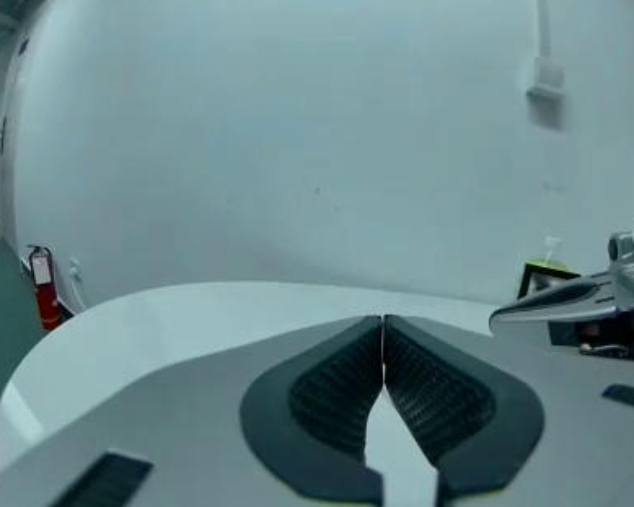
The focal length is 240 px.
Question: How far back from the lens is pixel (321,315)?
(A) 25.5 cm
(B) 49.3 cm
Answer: (B)

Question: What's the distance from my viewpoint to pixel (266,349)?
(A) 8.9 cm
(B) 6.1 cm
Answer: (A)

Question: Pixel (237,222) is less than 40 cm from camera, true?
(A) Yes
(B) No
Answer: (B)

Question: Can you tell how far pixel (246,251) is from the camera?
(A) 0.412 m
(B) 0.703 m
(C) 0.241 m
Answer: (B)

